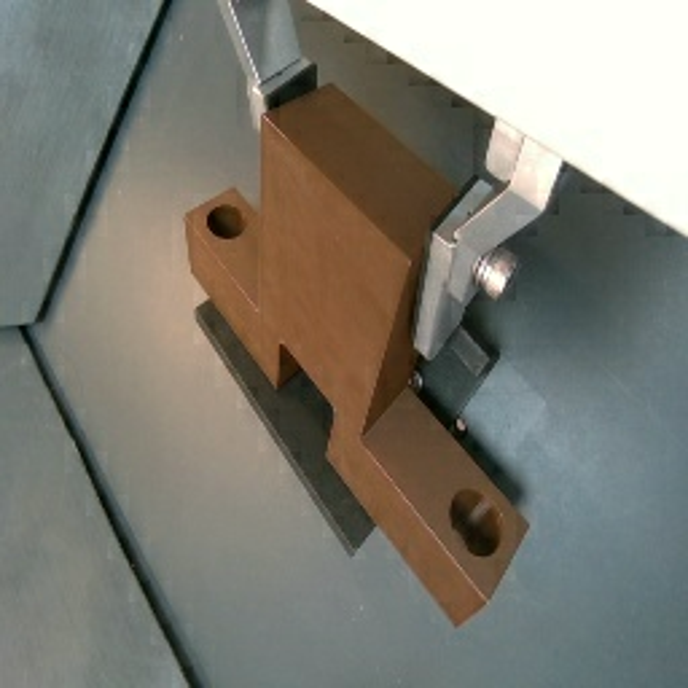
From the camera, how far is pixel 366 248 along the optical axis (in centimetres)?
11.8

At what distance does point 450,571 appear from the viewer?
0.468 ft

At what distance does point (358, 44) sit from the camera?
0.217 meters

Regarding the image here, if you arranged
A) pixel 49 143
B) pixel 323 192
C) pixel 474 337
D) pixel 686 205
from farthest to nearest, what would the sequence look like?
1. pixel 49 143
2. pixel 474 337
3. pixel 323 192
4. pixel 686 205

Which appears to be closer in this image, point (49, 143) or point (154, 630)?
point (154, 630)

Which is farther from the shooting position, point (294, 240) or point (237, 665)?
point (237, 665)

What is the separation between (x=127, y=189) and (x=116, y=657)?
9.01 inches

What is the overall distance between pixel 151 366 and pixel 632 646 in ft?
0.915

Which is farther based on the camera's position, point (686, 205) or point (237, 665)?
point (237, 665)

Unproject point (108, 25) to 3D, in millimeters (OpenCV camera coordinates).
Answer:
(-147, -154, 268)

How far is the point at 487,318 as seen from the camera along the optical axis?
0.621 feet

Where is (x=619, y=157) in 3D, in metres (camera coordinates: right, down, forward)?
(0.043, -0.021, 0.063)

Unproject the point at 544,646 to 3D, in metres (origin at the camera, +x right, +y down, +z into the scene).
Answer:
(0.090, 0.098, 0.179)

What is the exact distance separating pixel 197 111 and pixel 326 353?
0.179m

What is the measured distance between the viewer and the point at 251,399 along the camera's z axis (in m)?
0.200

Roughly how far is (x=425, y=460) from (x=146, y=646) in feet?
0.701

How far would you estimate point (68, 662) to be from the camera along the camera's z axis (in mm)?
251

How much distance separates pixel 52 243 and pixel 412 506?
0.304 metres

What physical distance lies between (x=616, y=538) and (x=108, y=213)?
0.333 meters

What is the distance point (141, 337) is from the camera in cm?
28.5

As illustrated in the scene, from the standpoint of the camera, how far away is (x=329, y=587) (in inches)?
8.78

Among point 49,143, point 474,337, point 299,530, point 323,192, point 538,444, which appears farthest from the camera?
point 49,143

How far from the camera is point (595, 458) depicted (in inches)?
6.75
